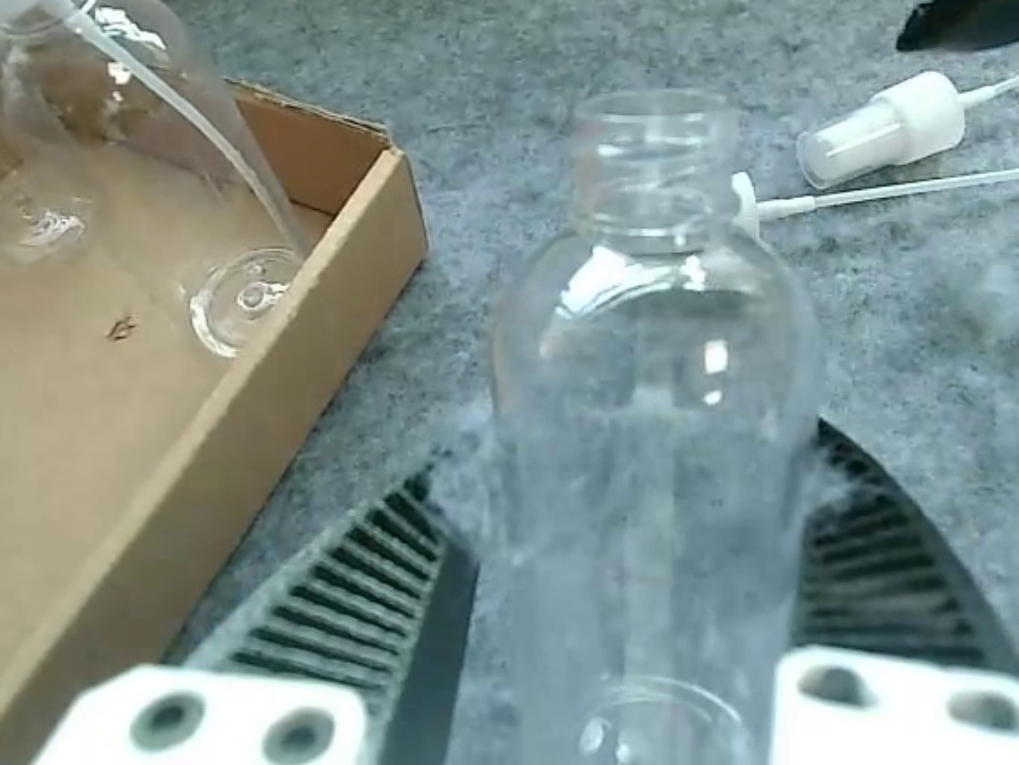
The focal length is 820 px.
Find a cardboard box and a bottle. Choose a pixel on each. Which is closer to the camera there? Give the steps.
Cardboard box: pixel (119, 462), depth: about 21.0 cm
Bottle: pixel (94, 68), depth: about 15.6 cm
Depths: 15.6 < 21.0
Answer: bottle
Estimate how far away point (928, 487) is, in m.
0.193
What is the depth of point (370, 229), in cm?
19.9
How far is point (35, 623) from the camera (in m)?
0.190
